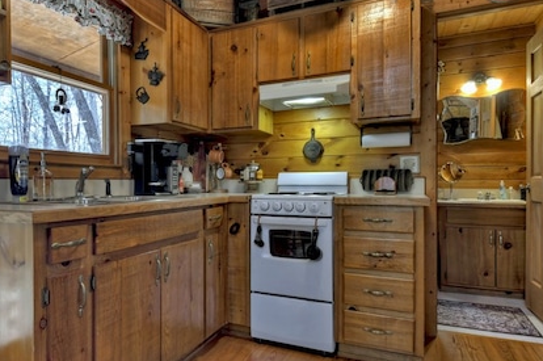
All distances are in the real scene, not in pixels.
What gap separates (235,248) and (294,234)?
0.43 metres

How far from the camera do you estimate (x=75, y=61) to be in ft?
6.77

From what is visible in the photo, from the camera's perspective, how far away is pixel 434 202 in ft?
8.63

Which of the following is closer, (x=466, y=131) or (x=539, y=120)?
(x=539, y=120)

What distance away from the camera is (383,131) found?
8.92 feet

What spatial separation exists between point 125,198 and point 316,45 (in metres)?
1.67

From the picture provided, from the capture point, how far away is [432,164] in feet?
8.71

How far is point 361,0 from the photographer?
254 centimetres

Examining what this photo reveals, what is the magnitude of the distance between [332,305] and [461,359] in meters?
0.83

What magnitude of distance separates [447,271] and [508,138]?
147cm

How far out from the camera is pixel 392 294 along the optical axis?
2209mm

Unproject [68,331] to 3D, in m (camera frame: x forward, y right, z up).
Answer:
(1.25, -0.73, -0.54)

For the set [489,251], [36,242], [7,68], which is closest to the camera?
[36,242]

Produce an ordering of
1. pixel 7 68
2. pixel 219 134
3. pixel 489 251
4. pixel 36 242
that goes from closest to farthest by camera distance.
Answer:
pixel 36 242 < pixel 7 68 < pixel 219 134 < pixel 489 251

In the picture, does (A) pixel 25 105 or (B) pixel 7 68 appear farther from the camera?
(A) pixel 25 105

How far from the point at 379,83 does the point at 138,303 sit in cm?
198

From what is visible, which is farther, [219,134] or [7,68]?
[219,134]

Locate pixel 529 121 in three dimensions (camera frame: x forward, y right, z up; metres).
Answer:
(3.47, 2.20, 0.51)

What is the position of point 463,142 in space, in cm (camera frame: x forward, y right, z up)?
(408, 196, 40)

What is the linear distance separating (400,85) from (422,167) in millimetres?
593

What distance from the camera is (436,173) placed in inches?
105

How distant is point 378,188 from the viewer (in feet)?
8.70

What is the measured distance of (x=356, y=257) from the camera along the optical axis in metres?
2.28
